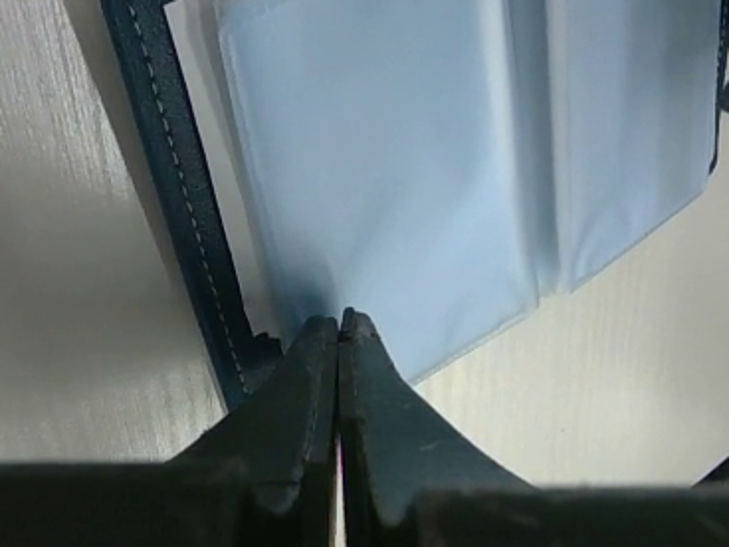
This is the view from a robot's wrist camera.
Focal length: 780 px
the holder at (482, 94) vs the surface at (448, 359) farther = The surface at (448, 359).
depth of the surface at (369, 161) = 13.9 centimeters.
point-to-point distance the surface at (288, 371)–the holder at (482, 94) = 7.1 centimeters.
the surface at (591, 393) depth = 23.9 centimeters.
